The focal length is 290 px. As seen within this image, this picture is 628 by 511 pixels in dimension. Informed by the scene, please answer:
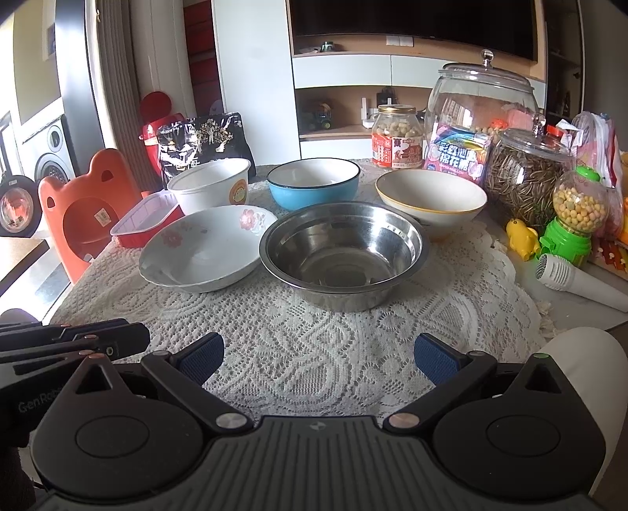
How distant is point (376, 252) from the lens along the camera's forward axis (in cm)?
35.1

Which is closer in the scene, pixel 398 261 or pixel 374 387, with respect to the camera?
pixel 374 387

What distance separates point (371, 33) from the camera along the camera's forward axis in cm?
136.8

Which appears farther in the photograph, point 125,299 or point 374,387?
point 125,299

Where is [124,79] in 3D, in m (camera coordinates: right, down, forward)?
(-1.132, -1.083, 1.166)

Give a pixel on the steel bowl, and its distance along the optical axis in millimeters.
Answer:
(343, 251), 367 millimeters

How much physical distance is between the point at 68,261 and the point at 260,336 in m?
0.78

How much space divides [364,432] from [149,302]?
0.34 meters

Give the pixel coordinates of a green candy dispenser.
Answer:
[572,211]

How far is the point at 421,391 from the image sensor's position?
209 mm

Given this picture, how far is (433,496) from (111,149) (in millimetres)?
860

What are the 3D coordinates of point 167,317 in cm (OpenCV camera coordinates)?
(-16.8, 5.9, 29.3)

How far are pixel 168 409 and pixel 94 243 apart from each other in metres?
0.96

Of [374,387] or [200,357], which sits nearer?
[200,357]

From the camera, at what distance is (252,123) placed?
165.1 cm

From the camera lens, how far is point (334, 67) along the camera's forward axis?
1433 mm

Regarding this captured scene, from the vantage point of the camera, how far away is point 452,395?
6.3 cm

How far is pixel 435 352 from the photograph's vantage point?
11.2 centimetres

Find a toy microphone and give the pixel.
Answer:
[576,281]

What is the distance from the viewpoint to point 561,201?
265 millimetres
